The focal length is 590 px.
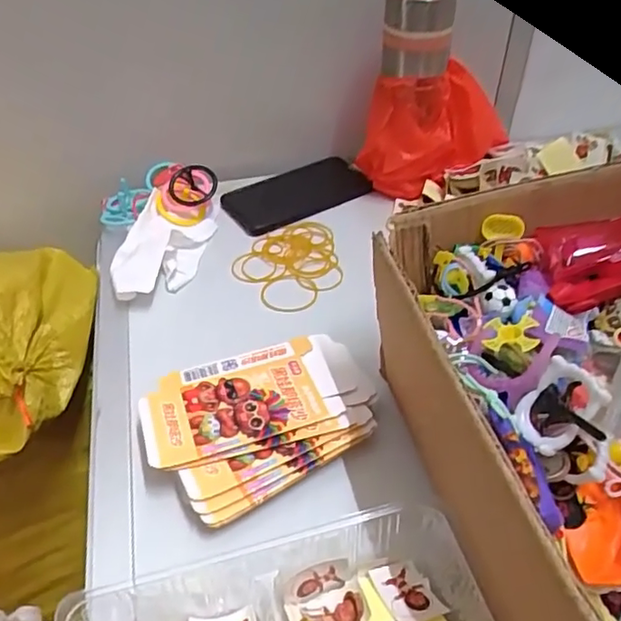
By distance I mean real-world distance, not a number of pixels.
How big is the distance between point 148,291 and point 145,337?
41mm

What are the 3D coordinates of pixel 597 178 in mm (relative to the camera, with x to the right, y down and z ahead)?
(187, -86, 384)

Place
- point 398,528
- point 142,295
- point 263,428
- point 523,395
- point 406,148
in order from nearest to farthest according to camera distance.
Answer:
point 523,395 → point 398,528 → point 263,428 → point 142,295 → point 406,148

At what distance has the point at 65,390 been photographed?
1.780ft

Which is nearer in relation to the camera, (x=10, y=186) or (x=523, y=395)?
(x=523, y=395)

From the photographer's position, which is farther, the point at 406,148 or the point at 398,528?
the point at 406,148

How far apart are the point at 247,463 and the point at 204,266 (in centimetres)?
23.7

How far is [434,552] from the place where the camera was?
1.133 feet

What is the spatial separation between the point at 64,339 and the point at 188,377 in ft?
0.614

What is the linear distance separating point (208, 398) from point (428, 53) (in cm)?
36.5

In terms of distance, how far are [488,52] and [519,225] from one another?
1.064 ft

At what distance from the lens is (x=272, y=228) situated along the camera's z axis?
0.601 meters

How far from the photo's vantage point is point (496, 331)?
328 mm

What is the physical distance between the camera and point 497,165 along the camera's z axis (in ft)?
1.886

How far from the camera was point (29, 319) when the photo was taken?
0.531 metres

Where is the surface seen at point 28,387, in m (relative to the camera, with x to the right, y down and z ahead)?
(-0.241, 0.066, 0.502)

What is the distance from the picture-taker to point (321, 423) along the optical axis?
391 mm

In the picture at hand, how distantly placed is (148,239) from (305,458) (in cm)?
28.5

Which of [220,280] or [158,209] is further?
[158,209]

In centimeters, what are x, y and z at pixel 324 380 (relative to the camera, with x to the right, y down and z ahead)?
(1.0, 5.0, 42.1)

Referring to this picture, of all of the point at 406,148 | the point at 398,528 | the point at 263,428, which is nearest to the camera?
the point at 398,528

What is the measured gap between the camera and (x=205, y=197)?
2.015ft

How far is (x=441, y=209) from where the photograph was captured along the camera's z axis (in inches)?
14.35
